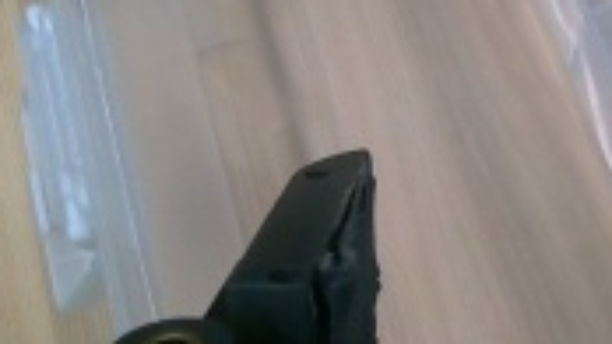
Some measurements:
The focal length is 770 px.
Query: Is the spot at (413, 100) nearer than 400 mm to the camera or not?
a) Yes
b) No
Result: a) Yes
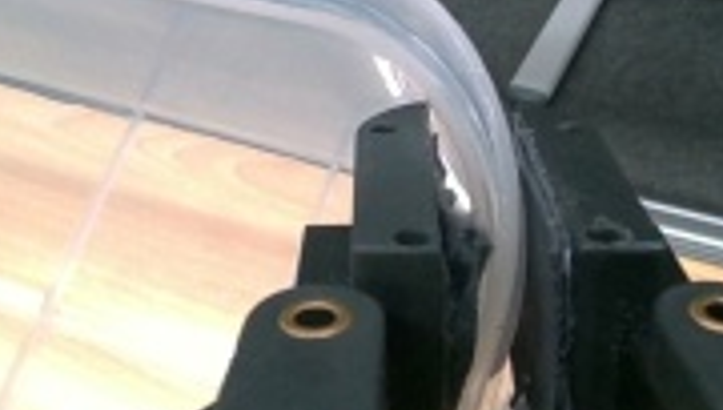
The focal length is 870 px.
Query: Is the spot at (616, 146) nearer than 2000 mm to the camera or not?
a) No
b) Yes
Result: b) Yes
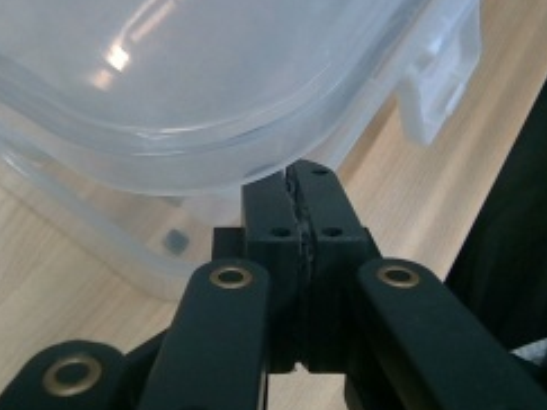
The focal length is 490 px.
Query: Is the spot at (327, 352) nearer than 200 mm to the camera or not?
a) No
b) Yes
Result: b) Yes
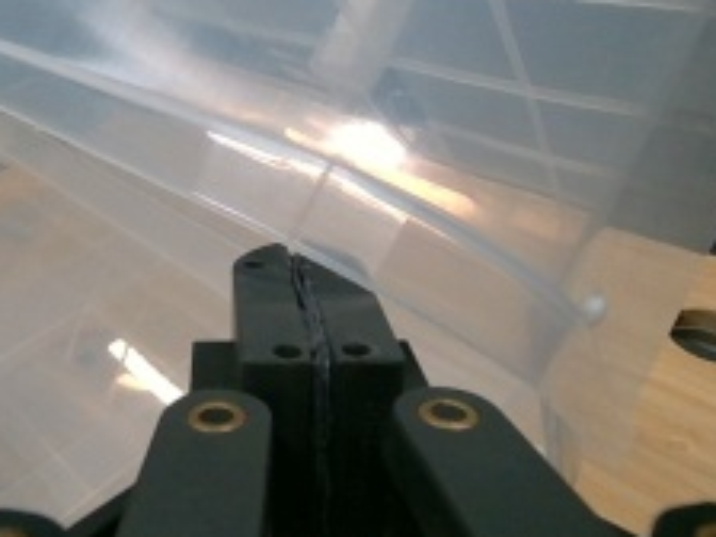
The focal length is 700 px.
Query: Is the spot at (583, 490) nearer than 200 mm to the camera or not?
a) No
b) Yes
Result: a) No
